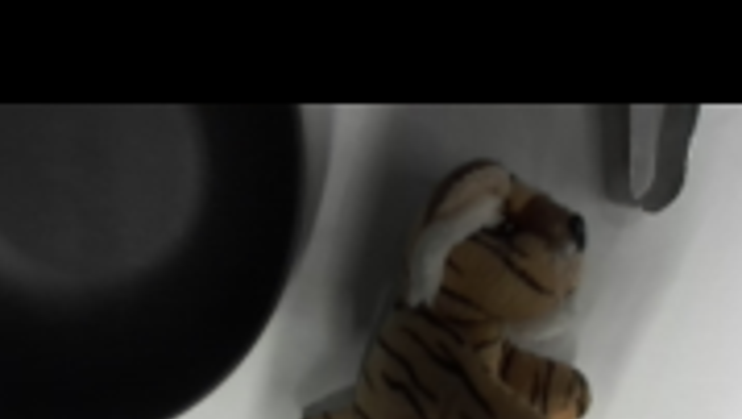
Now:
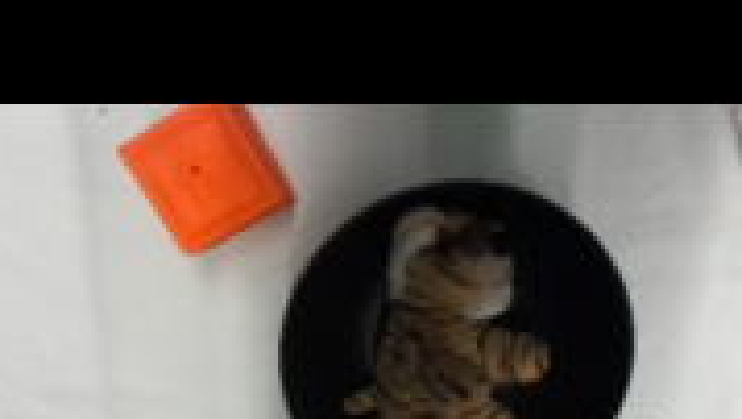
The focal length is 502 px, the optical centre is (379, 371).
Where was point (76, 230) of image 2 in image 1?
out of view
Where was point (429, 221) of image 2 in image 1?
moved
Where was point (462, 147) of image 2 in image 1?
out of view
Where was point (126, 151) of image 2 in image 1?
out of view
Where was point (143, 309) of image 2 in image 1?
out of view
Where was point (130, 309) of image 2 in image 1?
out of view
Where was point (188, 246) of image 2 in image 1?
out of view
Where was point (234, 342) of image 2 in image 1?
out of view
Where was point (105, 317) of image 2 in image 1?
out of view
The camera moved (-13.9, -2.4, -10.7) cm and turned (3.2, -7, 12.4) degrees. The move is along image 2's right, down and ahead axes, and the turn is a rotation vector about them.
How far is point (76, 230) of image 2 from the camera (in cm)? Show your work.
Same point in image 1: out of view, so can't triangulate
Estimated depth ≈ 28.7 cm
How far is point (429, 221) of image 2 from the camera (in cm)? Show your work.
Same point in image 1: it moved, so can't triangulate
Estimated depth ≈ 24.6 cm
